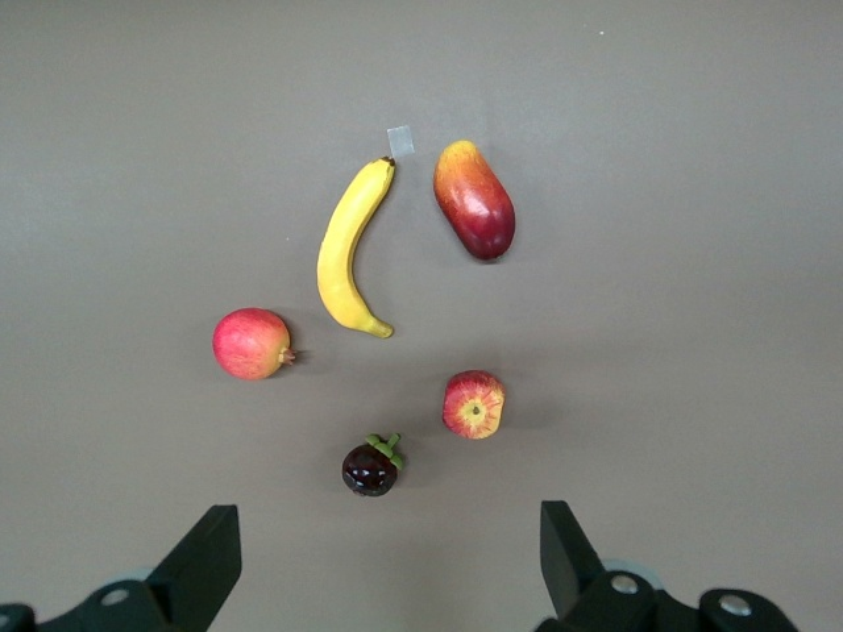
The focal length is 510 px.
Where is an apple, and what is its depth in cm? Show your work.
Location: (476, 394)
Endpoints: (468, 437), (478, 370)
Span in the image = √((478 - 468)² + (437 - 370)²) = 68 px
Real span ≈ 6.9 cm
Depth = focal length · real span / span in the image = 510 · 6.9 / 68 = 51.8 cm
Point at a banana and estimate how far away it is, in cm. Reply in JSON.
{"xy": [366, 190], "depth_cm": 51.2}
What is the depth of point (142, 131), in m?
0.554
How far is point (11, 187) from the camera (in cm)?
57.6
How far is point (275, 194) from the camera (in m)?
0.556
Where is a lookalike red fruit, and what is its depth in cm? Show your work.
Location: (253, 336)
Endpoints: (214, 356), (287, 331)
Span in the image = √((287 - 214)² + (356 - 331)²) = 77 px
Real span ≈ 7.7 cm
Depth = focal length · real span / span in the image = 510 · 7.7 / 77 = 51.0 cm
